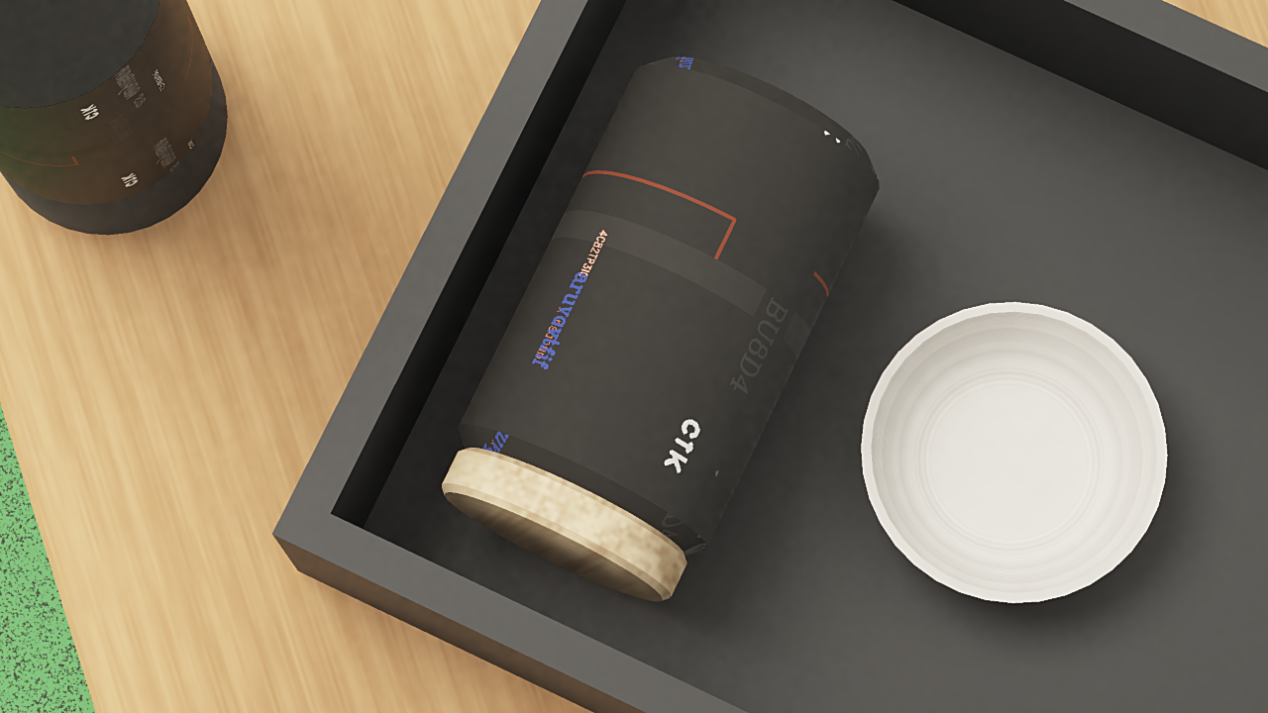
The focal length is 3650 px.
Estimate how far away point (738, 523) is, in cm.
113.7
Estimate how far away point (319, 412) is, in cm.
114.9
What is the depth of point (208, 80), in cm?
112.1
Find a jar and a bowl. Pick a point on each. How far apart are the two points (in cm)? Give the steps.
Jar: pixel (661, 325), depth ~ 106.5 cm
Bowl: pixel (1013, 452), depth ~ 113.7 cm
Offset in the image plane ~ 11.7 cm
Depth offset = 113.7 - 106.5 = 7.2 cm
Distance = sqrt(offset in the image plane**2 + depth offset**2) = sqrt(11.7**2 + 7.2**2) = 13.7 cm
